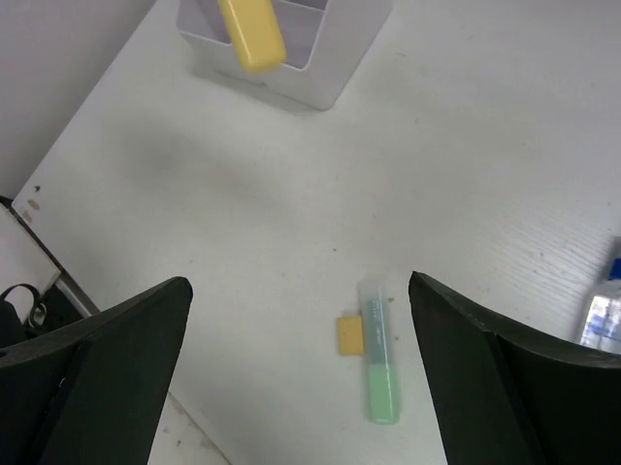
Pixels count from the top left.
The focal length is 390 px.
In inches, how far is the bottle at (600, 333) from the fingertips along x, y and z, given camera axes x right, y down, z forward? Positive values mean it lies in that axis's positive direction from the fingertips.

(8.4, 2.0, 4.8)

